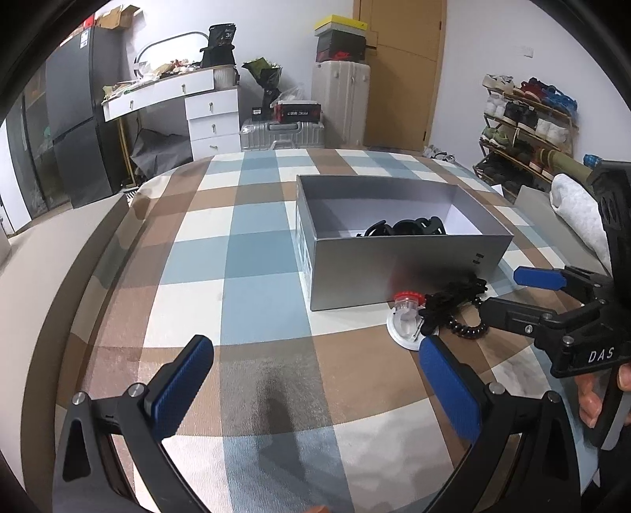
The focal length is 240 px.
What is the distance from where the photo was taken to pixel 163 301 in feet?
0.56

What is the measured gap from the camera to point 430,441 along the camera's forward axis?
106 millimetres

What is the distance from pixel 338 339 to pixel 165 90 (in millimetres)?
1650

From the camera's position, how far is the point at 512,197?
1.08 metres

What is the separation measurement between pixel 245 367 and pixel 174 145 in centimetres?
182.9

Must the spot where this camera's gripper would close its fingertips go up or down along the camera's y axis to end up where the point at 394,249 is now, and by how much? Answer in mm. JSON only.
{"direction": "up", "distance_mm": 47}

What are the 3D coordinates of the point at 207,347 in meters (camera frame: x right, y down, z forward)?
(-0.049, 0.035, 0.099)

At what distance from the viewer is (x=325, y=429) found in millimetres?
115

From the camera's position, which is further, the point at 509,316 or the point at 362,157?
the point at 362,157

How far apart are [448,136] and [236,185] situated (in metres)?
2.21

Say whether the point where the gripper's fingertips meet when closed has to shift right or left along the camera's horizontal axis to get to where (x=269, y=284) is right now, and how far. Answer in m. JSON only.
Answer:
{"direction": "left", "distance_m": 0.037}

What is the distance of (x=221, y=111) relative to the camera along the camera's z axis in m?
1.18

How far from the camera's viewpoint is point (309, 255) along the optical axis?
0.16 m

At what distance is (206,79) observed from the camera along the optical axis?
99.3 cm

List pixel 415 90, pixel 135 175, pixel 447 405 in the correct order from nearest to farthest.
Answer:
pixel 447 405 < pixel 135 175 < pixel 415 90

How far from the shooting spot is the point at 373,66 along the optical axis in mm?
1445

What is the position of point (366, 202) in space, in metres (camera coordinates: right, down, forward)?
(0.050, -0.066, 0.228)

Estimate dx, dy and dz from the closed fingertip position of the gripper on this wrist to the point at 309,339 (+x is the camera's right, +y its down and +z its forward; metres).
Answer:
(-0.004, 0.013, 0.029)

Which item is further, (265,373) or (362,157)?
(362,157)

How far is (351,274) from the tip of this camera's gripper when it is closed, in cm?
4.7

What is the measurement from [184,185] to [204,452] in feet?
1.19

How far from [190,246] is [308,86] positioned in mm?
1882

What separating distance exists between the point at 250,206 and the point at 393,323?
8.43 inches

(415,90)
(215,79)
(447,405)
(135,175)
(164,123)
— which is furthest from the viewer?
(415,90)

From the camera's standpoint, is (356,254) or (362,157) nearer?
(356,254)

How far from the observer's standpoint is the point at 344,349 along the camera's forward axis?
6.10 inches

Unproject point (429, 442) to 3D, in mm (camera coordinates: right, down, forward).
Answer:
(68, 103, 106)
